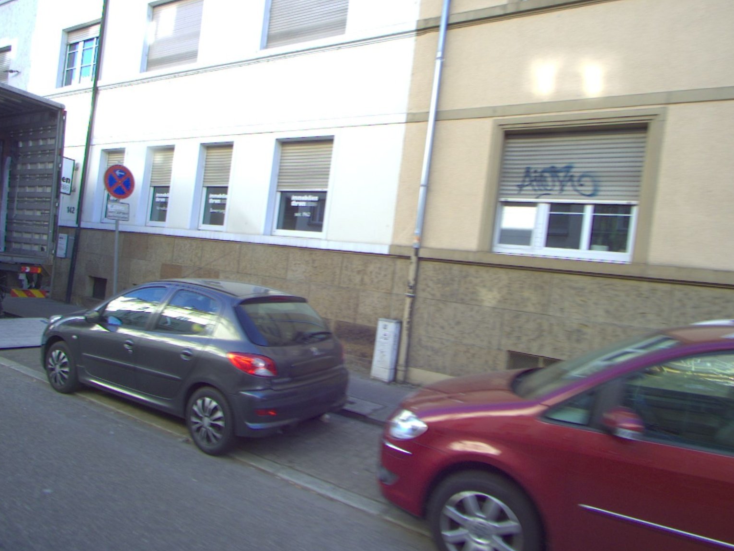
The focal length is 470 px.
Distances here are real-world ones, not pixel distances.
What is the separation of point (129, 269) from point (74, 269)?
217cm

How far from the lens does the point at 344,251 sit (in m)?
7.98

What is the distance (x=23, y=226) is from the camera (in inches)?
365

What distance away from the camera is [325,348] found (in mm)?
4617

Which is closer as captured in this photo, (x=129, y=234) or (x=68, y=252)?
(x=129, y=234)

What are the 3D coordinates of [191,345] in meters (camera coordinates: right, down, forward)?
(-1.59, 0.60, 4.21)

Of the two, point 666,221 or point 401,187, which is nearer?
point 666,221

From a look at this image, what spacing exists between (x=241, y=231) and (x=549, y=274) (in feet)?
18.8

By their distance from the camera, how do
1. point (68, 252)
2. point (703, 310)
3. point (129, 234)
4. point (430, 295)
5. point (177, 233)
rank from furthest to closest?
point (68, 252)
point (129, 234)
point (177, 233)
point (430, 295)
point (703, 310)

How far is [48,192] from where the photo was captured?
8866mm

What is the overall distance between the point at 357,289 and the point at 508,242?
247 centimetres

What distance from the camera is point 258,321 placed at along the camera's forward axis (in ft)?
13.8

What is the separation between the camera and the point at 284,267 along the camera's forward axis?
8565mm

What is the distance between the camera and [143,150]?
10.9 metres

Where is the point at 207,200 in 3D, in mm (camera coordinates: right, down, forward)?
(-3478, -1578, 10270)

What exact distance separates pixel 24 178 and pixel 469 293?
8.95m

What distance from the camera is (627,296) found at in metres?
5.97

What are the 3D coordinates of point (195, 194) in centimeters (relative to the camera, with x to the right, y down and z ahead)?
(-365, -165, 1002)

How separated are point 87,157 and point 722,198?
13.0 metres

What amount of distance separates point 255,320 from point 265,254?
480 cm

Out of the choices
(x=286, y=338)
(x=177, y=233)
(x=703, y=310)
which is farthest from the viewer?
(x=177, y=233)

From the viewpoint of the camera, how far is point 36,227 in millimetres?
9000

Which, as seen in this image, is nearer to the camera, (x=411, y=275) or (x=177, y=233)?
(x=411, y=275)
